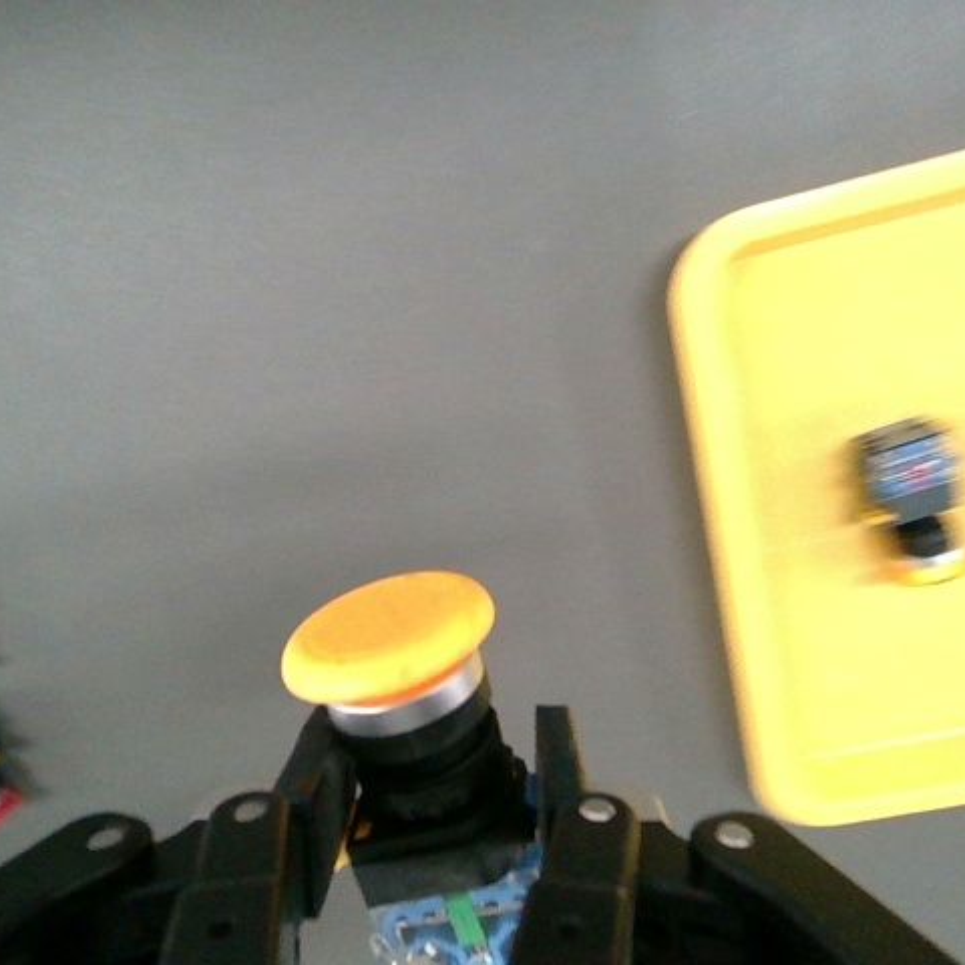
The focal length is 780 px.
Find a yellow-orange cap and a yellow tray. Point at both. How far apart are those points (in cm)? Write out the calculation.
Yellow-orange cap: at (403, 632), depth ≈ 13.5 cm
Yellow tray: at (943, 286), depth ≈ 35.7 cm
Gap in the image plane ≈ 25.7 cm
Depth gap = 35.7 - 13.5 = 22.2 cm
Total distance = sqrt(gap in the image plane^2 + depth gap^2) = sqrt(25.7^2 + 22.2^2) = 34.0 cm
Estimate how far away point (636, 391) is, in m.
0.383
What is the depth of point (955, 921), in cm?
48.2
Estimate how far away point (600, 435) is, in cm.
39.2
